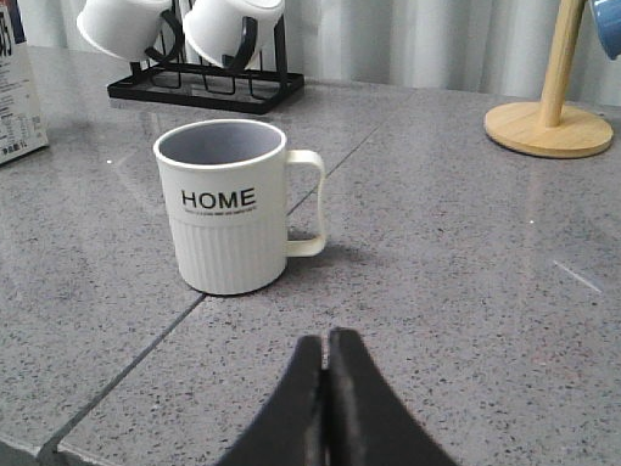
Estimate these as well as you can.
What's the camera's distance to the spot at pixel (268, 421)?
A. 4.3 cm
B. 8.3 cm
B
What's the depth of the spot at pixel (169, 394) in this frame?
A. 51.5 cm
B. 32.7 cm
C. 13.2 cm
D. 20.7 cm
B
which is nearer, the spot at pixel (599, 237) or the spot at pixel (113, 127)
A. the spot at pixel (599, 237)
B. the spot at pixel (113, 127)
A
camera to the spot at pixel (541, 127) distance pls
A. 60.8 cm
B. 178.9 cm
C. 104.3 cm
A
